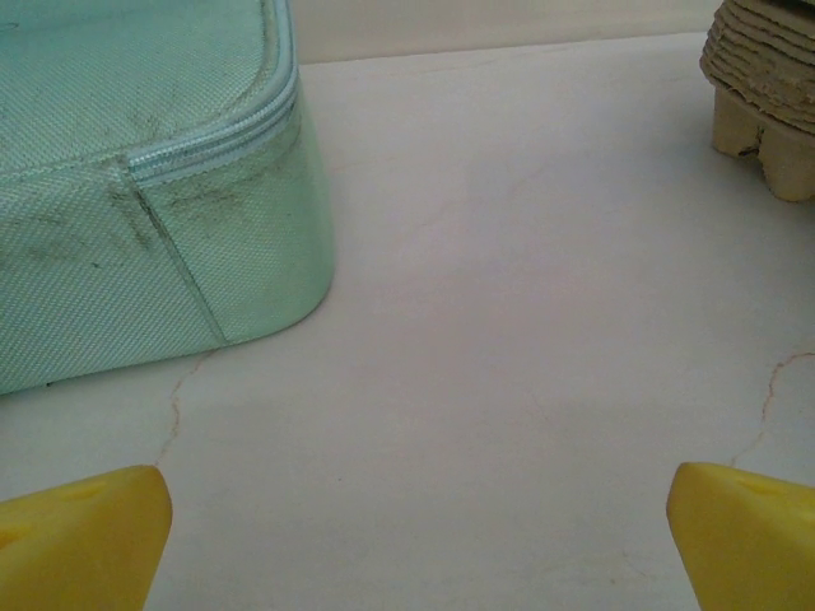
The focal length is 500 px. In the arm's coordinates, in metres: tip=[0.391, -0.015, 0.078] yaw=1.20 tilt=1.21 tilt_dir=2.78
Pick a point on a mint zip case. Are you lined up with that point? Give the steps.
Mint zip case: at (129, 191)
Spot straight below the gripper: (424, 584)
Error right in the picture ≈ -0.081 m
Error up in the picture ≈ 0.081 m
Picture right, in the arm's axes = (cos(yaw), sin(yaw)) = (cos(1.20), sin(1.20)) = (0.362, 0.932)
Picture up, in the arm's axes = (-sin(yaw), cos(yaw)) = (-0.932, 0.362)
Move = error right * picture right + error up * picture up = -0.081 * (0.362, 0.932) + 0.081 * (-0.932, 0.362) = (-0.105, -0.046) m
Target = tip + move = (0.391, -0.015) + (-0.105, -0.046) = (0.286, -0.061) m
Length of the move = sqrt((-0.105)^2 + (-0.046)^2) = 0.115 m
Lined up (within 0.02 m)? 0.115 >= 0.02, so no
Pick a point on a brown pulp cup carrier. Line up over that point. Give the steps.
Brown pulp cup carrier: at (764, 89)
Spot straight below the gripper: (424, 584)
Error right in the picture ≈ 0.147 m
Error up in the picture ≈ 0.171 m
Picture right, in the arm's axes = (cos(yaw), sin(yaw)) = (cos(1.20), sin(1.20)) = (0.362, 0.932)
Picture up, in the arm's axes = (-sin(yaw), cos(yaw)) = (-0.932, 0.362)
Move = error right * picture right + error up * picture up = 0.147 * (0.362, 0.932) + 0.171 * (-0.932, 0.362) = (-0.106, 0.199) m
Target = tip + move = (0.391, -0.015) + (-0.106, 0.199) = (0.285, 0.184) m
Length of the move = sqrt((-0.106)^2 + 0.199^2) = 0.225 m
Lined up already (within 0.02 m)? 0.225 >= 0.02, so no
